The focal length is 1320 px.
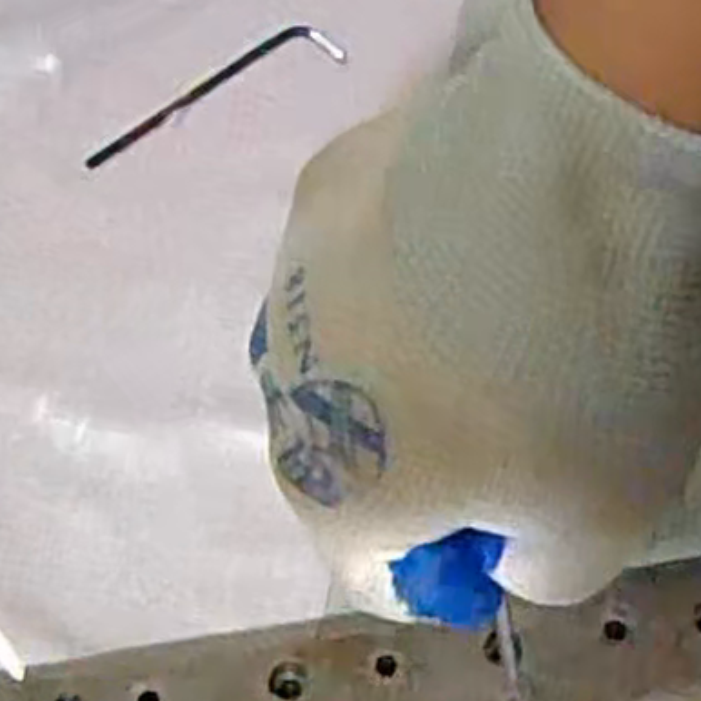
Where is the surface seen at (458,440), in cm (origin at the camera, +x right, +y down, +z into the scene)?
(1.9, 1.6, 23.8)

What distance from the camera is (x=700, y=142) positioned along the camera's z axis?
0.681ft

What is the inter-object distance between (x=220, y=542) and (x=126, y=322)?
8.9cm

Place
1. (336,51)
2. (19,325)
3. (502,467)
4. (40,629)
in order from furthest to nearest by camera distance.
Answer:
(336,51) > (19,325) > (40,629) > (502,467)

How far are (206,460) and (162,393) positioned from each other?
30mm

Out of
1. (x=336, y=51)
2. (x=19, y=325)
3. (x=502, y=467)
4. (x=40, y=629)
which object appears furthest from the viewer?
(x=336, y=51)

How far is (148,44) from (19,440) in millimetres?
177

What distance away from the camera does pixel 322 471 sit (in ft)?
0.812

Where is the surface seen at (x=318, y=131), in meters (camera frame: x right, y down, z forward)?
(-0.012, -0.084, 0.505)

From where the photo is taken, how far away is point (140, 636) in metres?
0.406

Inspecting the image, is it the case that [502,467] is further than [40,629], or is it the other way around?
[40,629]

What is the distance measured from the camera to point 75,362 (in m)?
0.457

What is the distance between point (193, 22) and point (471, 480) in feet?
1.132

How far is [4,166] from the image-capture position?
491mm

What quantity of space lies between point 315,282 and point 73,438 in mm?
210

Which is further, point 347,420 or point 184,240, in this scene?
point 184,240

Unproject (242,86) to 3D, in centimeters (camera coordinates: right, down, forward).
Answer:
(-4.3, -10.5, 52.0)

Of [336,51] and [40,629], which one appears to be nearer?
[40,629]

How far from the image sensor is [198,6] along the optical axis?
538mm

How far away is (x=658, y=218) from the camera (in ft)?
0.707

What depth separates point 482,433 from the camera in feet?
0.772

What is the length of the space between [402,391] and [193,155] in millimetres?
285

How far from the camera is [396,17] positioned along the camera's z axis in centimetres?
53.9
